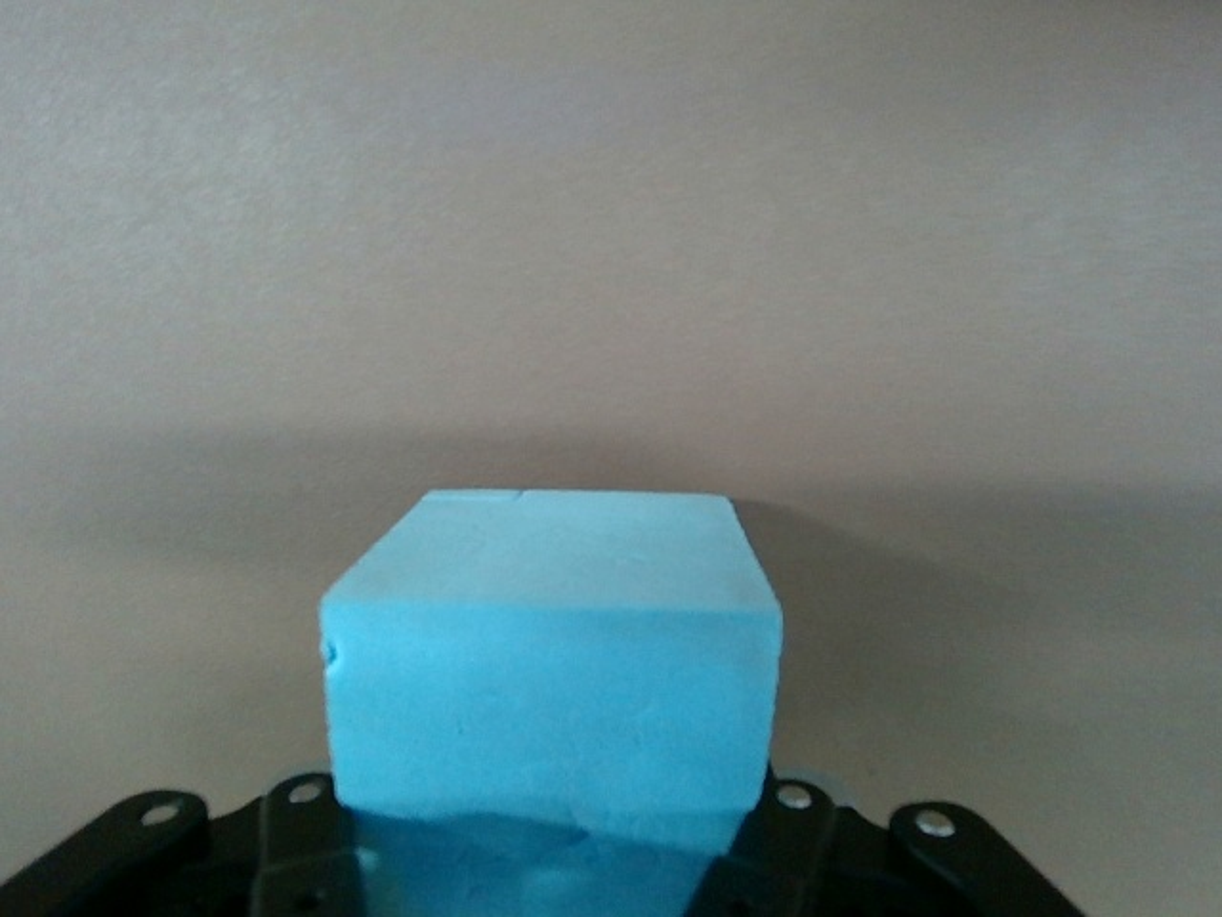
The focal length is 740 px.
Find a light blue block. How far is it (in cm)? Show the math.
Location: (554, 658)
Endpoints: (323, 631), (776, 681)
Size in pixels = √((776 - 323)² + (681 - 631)²) = 456 px
True size ≈ 6.2 cm
Distance from the camera = focal length · true size / size in pixels = 740 · 6.2 / 456 = 10.1 cm
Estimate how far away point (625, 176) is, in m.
0.154
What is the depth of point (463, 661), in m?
0.100
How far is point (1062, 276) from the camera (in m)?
0.153
